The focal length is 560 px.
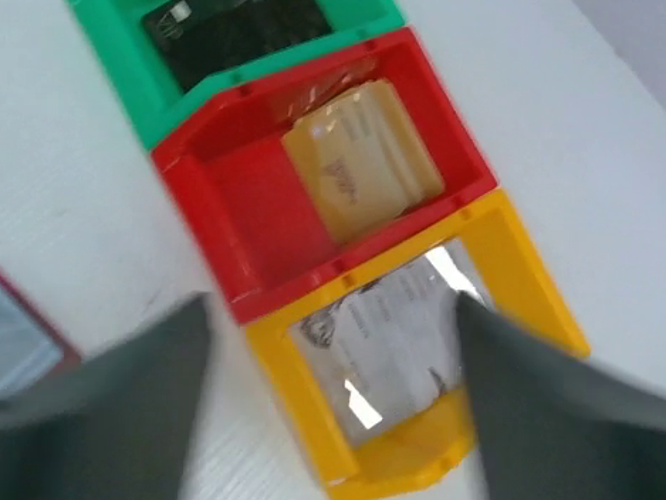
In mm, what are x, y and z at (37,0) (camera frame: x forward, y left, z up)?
(365, 198, 167)

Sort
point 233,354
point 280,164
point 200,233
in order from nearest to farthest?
point 200,233
point 233,354
point 280,164

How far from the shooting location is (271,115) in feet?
1.163

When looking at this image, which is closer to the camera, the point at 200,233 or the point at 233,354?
the point at 200,233

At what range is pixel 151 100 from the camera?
0.329 meters

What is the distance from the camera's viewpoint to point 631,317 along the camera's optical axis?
17.82 inches

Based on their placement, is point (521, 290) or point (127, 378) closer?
point (127, 378)

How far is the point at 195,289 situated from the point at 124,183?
0.270 ft

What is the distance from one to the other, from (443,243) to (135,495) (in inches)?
12.76

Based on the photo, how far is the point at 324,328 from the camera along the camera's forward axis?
0.362m

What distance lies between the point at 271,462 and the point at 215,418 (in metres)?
0.045

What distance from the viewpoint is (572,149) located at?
47.1 cm

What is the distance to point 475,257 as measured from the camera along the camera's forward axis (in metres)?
0.391

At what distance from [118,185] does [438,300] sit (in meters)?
0.225

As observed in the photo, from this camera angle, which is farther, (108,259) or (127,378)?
(108,259)

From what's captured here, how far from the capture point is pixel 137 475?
89mm

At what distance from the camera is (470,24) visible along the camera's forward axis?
0.468m

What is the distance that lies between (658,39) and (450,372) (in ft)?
1.176

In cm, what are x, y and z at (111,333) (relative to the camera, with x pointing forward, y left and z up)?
(33.7, 13.4, -5.0)

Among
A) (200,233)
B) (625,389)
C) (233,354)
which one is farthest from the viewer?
(233,354)

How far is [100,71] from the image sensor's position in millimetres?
369

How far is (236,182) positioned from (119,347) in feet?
0.923

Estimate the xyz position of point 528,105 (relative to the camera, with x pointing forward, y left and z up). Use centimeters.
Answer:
(46.7, -16.7, 12.3)
